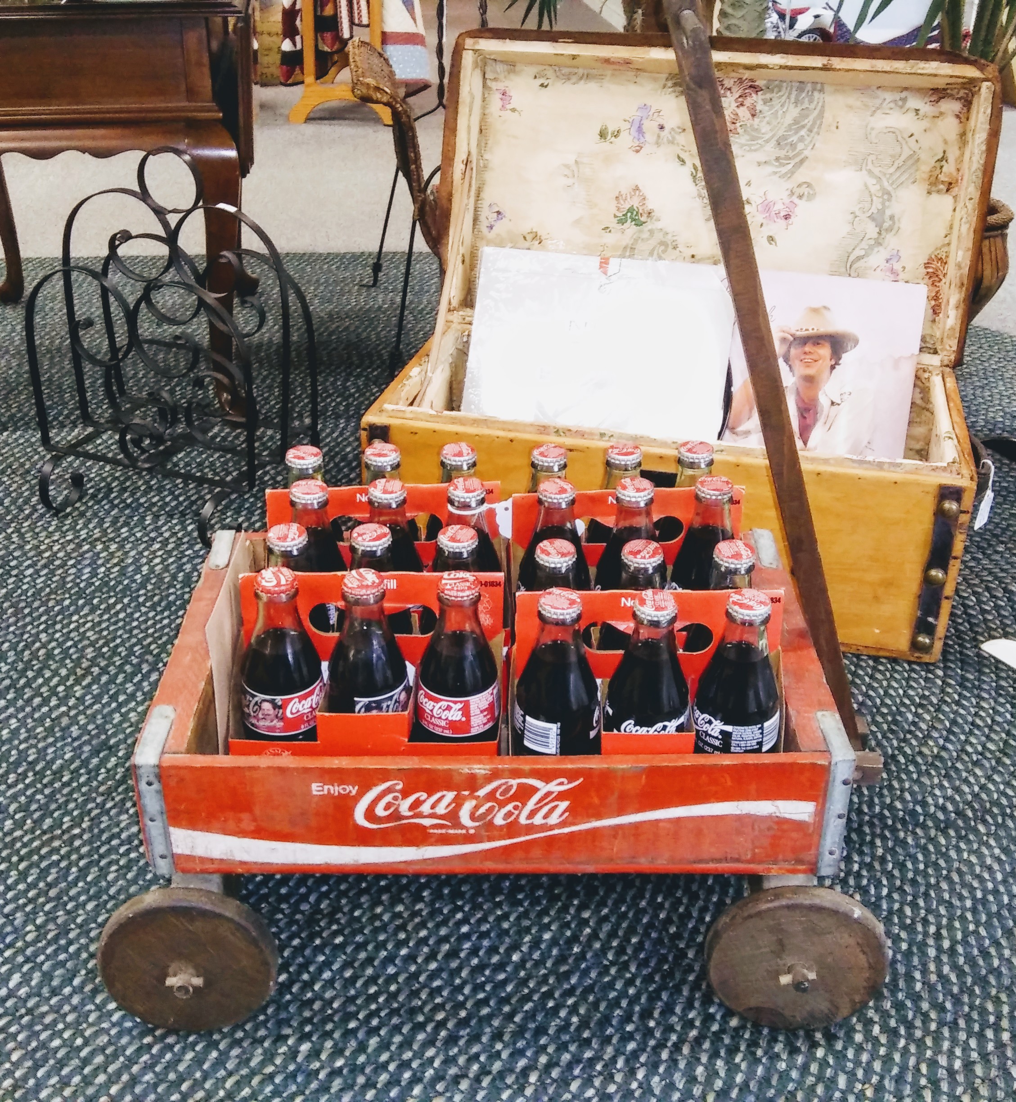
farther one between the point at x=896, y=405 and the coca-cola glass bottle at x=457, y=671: The point at x=896, y=405.
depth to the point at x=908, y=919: 133 centimetres.
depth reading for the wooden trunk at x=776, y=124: 172 centimetres.
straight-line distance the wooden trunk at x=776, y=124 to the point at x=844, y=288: 19 centimetres.
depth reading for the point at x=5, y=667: 157 centimetres.
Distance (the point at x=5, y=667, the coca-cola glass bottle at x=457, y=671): 60 centimetres.
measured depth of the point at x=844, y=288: 174 centimetres.
